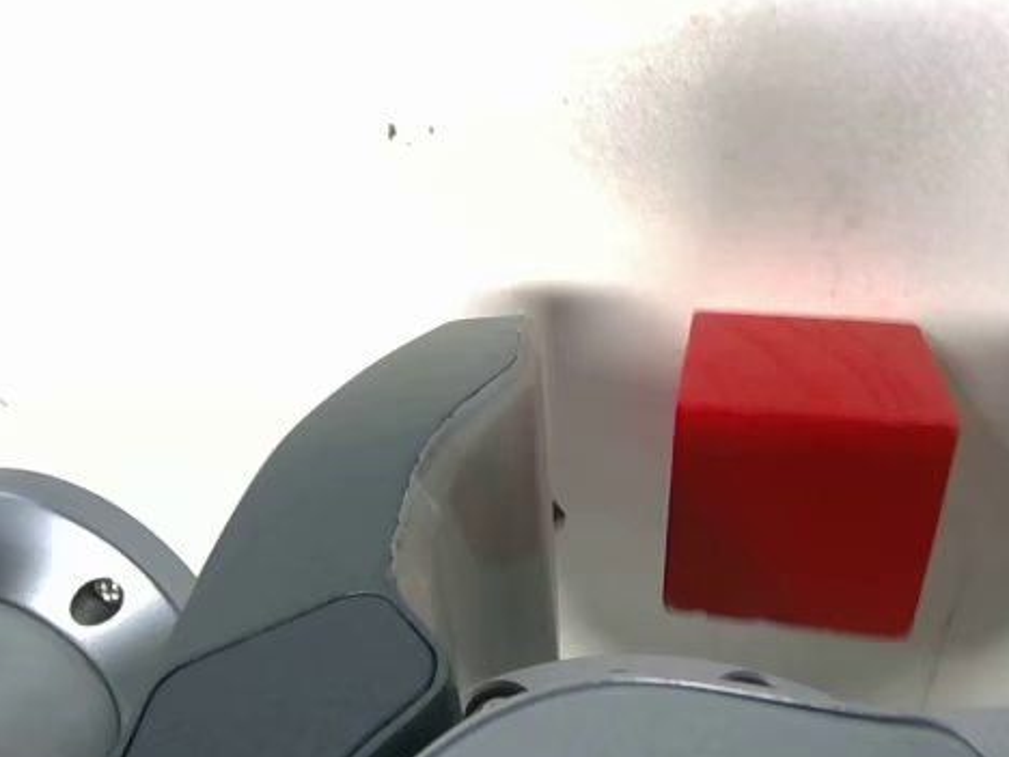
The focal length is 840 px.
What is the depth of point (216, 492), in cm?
20.9
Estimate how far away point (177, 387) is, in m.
0.197
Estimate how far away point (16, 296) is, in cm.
19.6
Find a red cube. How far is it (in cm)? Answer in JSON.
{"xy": [816, 423], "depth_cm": 11.7}
